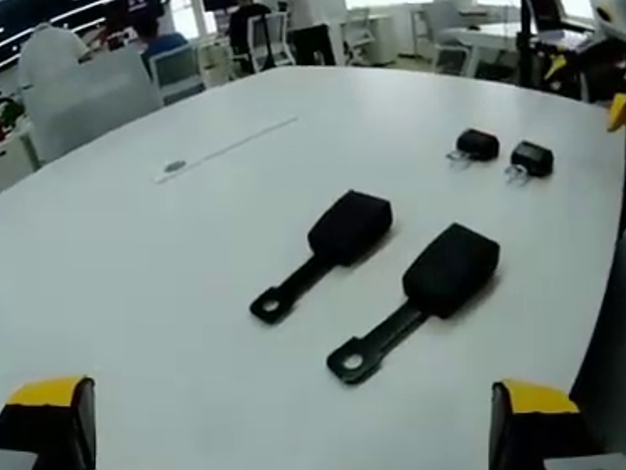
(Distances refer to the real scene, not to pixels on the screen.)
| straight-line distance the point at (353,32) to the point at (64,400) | 4.31 meters. |
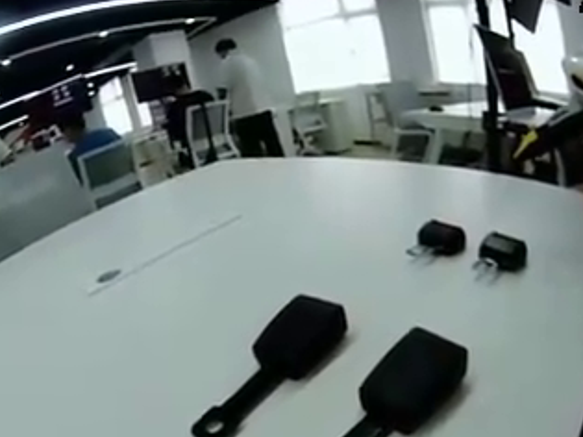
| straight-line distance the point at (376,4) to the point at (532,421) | 4.92 meters. |
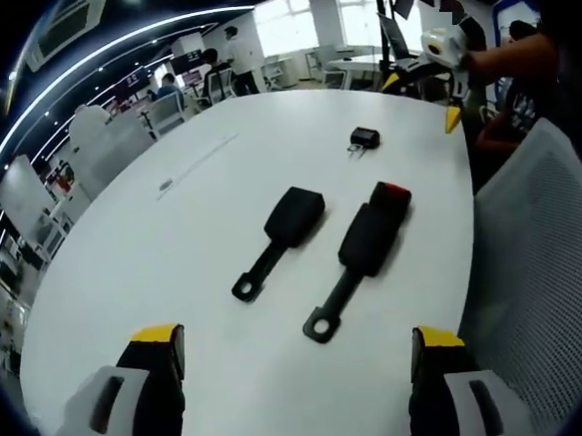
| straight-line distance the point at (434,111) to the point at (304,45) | 4.39 meters. |
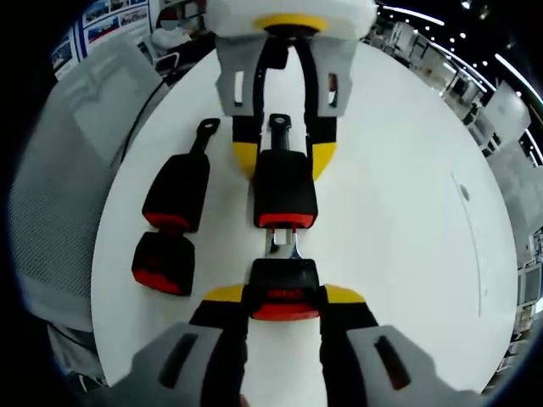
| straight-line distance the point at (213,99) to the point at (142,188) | 0.18 meters. |
